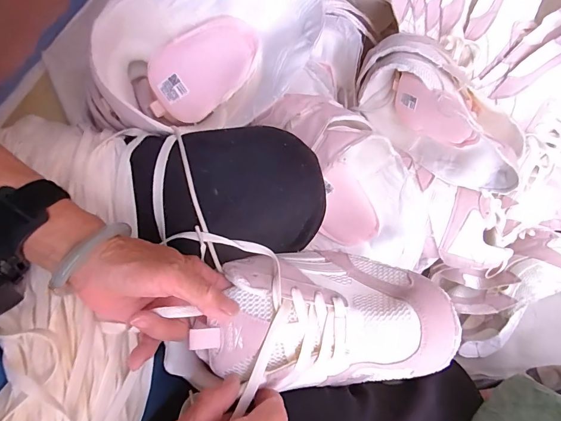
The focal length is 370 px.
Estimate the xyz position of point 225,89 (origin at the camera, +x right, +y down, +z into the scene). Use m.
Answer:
(-0.057, -0.129, 0.400)

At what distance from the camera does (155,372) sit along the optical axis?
0.334 meters

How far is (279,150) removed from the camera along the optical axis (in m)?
0.321

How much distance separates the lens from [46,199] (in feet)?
0.928

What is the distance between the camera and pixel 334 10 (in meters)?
0.512

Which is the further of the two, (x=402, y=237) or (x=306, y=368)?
(x=402, y=237)

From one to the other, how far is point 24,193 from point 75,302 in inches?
3.55

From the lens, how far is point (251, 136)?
33.2 cm

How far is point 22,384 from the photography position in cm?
26.0

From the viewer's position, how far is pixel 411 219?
1.583 feet

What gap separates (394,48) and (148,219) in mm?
340

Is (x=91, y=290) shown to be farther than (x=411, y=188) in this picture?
No

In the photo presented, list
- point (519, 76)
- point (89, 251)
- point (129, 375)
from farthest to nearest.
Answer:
point (519, 76)
point (129, 375)
point (89, 251)

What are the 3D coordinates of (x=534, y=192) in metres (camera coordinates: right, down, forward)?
(0.418, -0.030, 0.565)

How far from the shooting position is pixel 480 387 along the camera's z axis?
549 millimetres

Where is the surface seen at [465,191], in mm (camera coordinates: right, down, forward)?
(251, -25, 473)

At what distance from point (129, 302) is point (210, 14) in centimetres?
30.3

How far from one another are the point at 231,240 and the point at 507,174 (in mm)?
336

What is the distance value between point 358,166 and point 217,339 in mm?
294

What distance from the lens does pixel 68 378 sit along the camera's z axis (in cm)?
28.0

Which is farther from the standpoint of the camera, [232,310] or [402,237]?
[402,237]

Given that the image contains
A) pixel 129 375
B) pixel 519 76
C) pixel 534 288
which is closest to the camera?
pixel 129 375

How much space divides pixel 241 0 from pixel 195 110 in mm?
123
